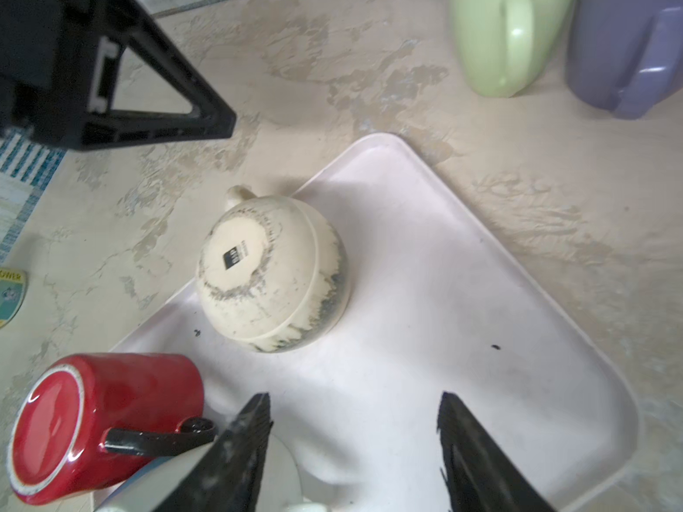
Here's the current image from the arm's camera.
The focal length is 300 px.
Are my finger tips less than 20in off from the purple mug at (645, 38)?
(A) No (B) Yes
(B) Yes
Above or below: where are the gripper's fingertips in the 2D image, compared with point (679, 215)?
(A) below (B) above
(A) below
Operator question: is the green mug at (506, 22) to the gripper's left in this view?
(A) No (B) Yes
(A) No
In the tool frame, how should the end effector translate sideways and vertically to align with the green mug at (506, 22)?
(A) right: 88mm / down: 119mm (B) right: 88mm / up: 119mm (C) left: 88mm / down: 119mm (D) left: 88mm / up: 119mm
(B) right: 88mm / up: 119mm
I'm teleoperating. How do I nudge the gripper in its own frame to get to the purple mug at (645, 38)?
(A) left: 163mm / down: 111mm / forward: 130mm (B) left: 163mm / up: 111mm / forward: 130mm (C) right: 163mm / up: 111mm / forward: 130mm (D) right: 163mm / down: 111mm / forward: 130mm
(C) right: 163mm / up: 111mm / forward: 130mm
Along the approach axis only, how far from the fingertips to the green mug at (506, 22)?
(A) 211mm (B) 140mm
(B) 140mm
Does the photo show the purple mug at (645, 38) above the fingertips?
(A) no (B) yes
(B) yes
